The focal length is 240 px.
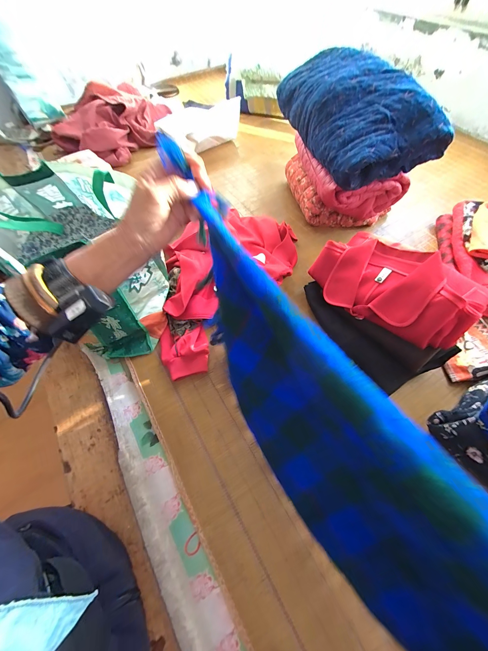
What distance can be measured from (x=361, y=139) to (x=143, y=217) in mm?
586

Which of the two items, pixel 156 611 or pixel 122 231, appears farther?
pixel 156 611

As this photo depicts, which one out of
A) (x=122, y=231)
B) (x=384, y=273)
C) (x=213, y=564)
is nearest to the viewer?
(x=122, y=231)

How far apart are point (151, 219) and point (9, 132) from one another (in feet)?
4.958

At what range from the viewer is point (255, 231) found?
775 mm

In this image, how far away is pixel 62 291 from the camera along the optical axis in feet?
0.898

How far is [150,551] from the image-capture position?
433 mm

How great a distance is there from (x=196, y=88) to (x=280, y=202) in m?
1.025

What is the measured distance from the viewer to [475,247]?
630 millimetres

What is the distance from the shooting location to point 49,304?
0.268 meters

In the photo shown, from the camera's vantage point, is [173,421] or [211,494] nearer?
[211,494]

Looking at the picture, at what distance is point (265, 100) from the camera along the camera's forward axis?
115.0 centimetres

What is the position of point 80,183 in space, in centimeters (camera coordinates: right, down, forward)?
(-37.0, -32.1, 54.9)

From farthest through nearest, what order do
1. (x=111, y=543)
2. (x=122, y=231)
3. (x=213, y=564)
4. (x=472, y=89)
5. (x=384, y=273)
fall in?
(x=472, y=89)
(x=384, y=273)
(x=213, y=564)
(x=111, y=543)
(x=122, y=231)

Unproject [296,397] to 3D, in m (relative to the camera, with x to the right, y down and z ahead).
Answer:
(0.074, 0.102, 0.346)

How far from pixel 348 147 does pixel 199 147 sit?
0.736 meters

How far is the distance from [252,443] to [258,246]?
0.548 metres

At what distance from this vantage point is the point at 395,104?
1.825ft

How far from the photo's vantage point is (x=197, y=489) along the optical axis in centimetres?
48.6

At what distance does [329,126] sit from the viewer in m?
0.623

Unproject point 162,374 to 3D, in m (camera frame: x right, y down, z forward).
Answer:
(-0.200, 0.122, 0.597)

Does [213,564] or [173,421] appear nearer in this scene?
[213,564]

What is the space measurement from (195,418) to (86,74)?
1554 millimetres
